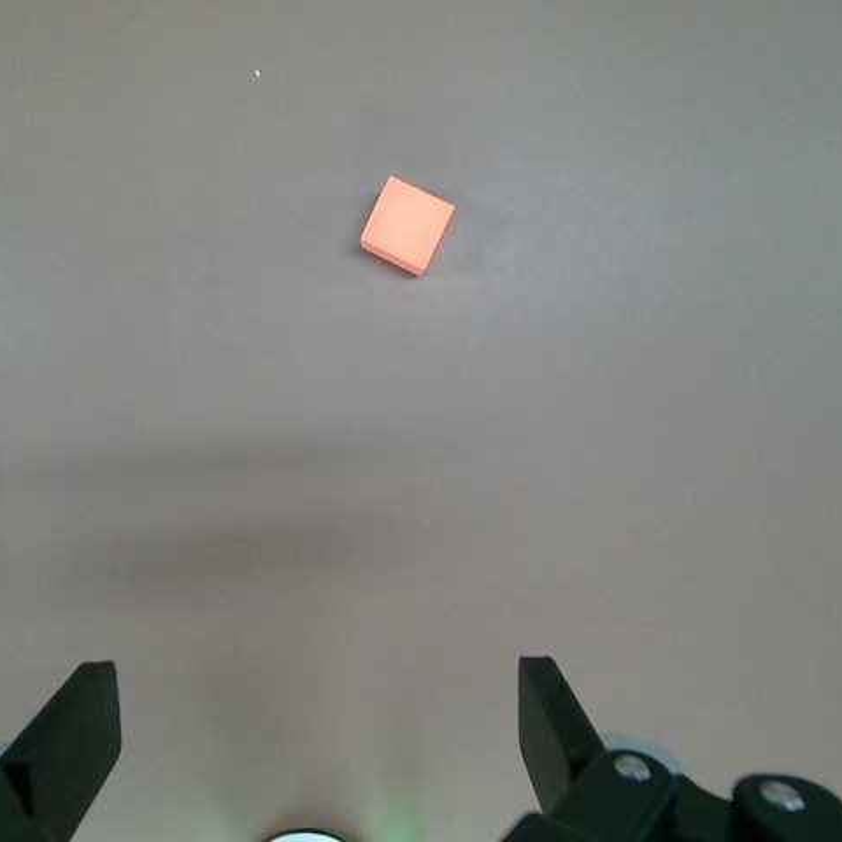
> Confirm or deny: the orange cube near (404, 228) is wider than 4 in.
no
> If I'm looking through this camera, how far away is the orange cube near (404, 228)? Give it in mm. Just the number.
580
